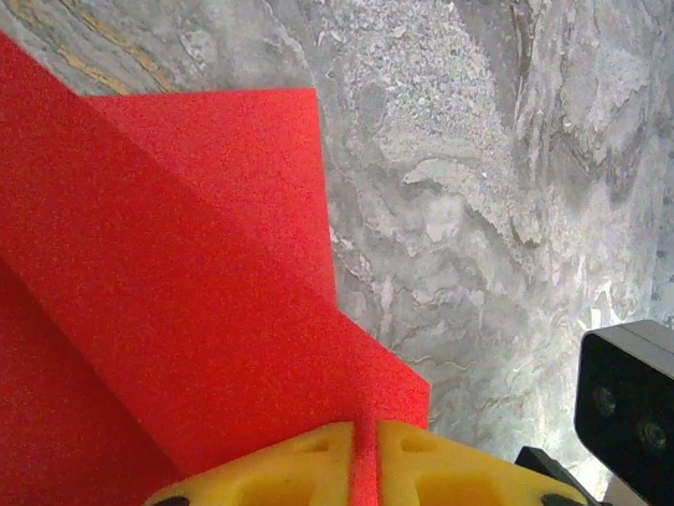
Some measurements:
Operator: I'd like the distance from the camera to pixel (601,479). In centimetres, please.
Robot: 42.3 cm.
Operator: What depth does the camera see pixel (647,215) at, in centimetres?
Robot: 43.0 cm.
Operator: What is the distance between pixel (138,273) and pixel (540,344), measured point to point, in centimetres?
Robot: 22.9 cm.
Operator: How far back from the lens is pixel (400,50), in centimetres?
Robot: 13.2 cm.
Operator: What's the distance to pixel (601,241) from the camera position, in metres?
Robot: 0.319 m.
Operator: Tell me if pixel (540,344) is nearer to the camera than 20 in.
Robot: Yes.
